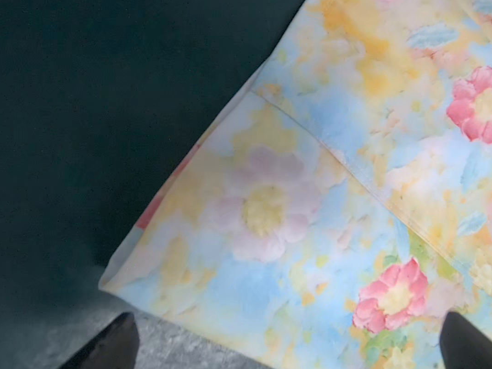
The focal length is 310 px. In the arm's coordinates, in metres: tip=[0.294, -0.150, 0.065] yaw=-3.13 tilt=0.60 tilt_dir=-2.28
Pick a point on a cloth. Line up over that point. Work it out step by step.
Cloth: at (450, 146)
Where the gripper would land: (244, 283)
Gap right in the picture: about 0.128 m
Gap up in the picture: about 0.056 m
Picture right, in the arm's axes = (cos(yaw), sin(yaw)) = (cos(-3.13), sin(-3.13)) = (-1.000, -0.012)
Picture up, in the arm's axes = (-sin(yaw), cos(yaw)) = (0.012, -1.000)
Move = gap right * picture right + gap up * picture up = 0.128 * (-1.000, -0.012) + 0.056 * (0.012, -1.000) = (-0.127, -0.058) m
Goal = tip + move = (0.294, -0.150) + (-0.127, -0.058) = (0.167, -0.208) m
Distance to move = sqrt((-0.127)^2 + (-0.058)^2) = 0.140 m
Already lined up (within 0.02 m)? 0.140 >= 0.02, so no
